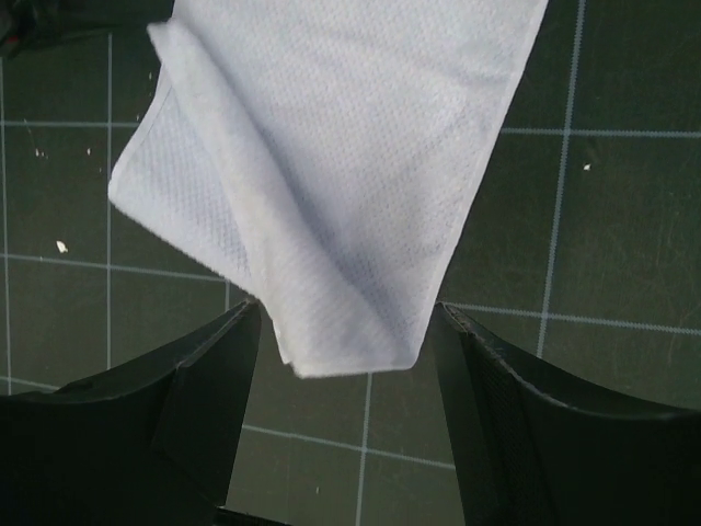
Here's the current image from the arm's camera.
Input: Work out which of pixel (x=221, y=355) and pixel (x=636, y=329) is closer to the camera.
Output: Pixel (x=221, y=355)
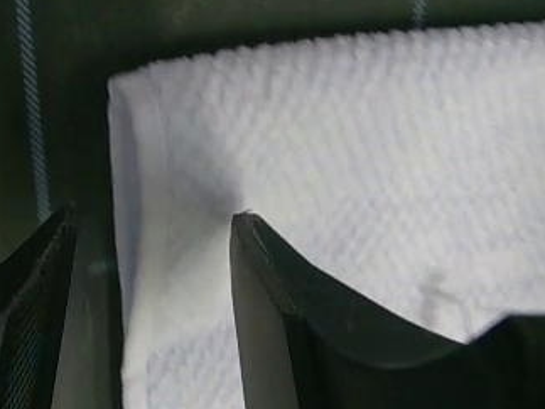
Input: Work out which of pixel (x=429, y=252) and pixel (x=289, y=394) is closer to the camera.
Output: Pixel (x=289, y=394)
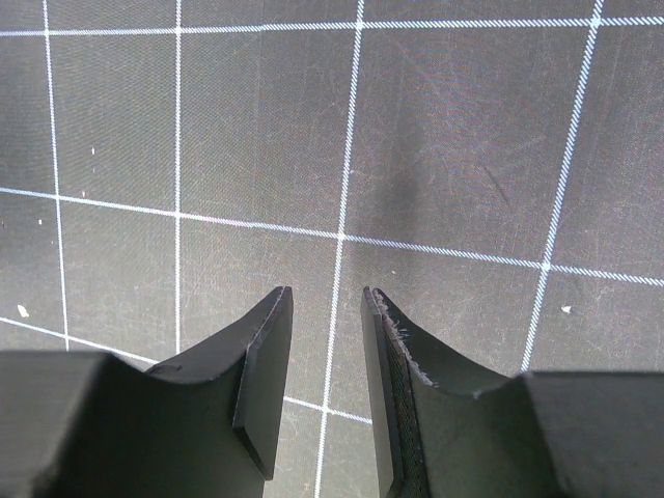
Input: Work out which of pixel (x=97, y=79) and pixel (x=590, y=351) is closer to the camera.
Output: Pixel (x=590, y=351)
